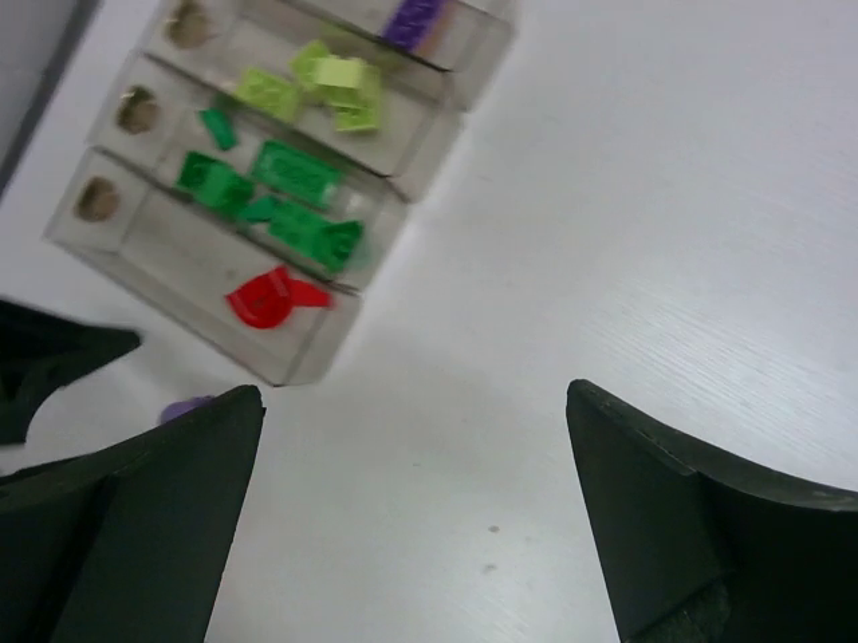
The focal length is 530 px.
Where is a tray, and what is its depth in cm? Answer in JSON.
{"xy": [117, 221], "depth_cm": 43.8}
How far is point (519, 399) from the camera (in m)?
0.373
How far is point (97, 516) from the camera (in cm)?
7.6
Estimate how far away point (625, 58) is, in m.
0.372
